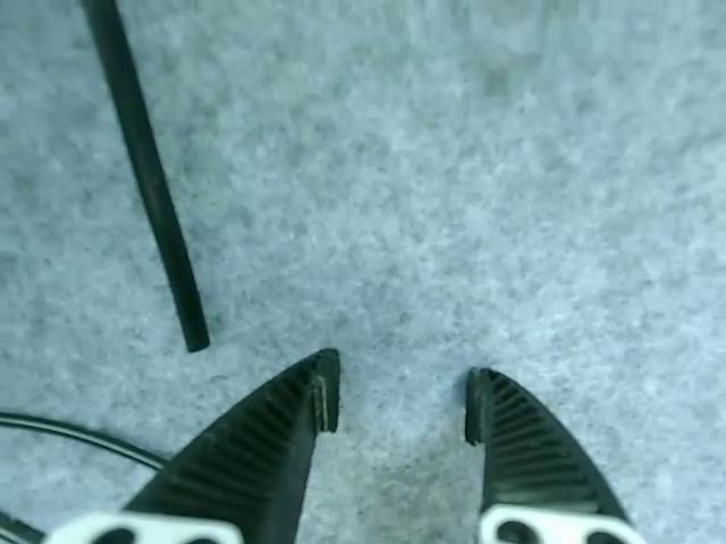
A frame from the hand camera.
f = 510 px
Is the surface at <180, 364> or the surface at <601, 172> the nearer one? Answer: The surface at <601, 172>
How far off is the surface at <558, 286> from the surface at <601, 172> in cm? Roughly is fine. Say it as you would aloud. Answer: Three centimetres
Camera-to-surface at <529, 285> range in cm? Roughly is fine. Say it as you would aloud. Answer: Fourteen centimetres
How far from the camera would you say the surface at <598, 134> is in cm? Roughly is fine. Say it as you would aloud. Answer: Thirteen centimetres
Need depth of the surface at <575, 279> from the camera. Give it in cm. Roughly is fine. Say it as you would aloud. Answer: Fourteen centimetres
